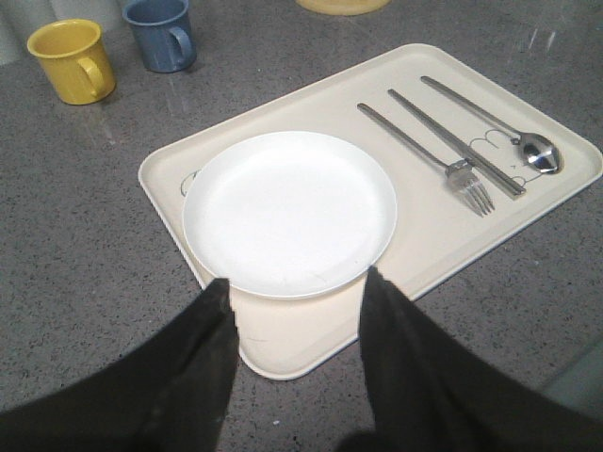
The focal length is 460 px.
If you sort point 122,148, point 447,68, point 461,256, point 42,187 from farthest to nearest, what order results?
point 447,68 → point 122,148 → point 42,187 → point 461,256

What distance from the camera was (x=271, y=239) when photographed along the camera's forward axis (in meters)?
0.393

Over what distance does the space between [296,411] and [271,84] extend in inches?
14.55

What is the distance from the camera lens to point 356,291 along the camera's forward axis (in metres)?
0.361

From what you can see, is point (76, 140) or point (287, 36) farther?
point (287, 36)

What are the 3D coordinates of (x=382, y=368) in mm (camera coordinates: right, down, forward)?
(18, 36, 102)

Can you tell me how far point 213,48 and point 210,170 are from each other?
24.4 cm

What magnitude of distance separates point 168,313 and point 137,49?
395mm

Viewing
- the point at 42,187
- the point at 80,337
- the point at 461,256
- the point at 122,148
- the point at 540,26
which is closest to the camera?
the point at 80,337

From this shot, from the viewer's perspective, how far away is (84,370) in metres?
0.331

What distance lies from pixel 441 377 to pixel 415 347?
0.42 inches

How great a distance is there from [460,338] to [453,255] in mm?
70

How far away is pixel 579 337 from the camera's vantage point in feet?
1.092

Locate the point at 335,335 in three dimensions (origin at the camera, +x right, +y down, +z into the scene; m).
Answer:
(0.024, 0.095, 0.338)

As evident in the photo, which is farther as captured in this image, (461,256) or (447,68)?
(447,68)

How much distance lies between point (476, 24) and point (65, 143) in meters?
0.522

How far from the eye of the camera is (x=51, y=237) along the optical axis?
0.410 metres

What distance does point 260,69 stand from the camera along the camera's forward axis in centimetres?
56.7

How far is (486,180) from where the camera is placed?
1.412 feet

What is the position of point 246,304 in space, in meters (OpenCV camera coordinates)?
(-0.043, 0.077, 0.357)

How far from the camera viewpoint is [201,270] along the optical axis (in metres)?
0.373

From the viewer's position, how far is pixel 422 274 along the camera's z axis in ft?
1.208

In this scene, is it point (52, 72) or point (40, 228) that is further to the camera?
point (52, 72)
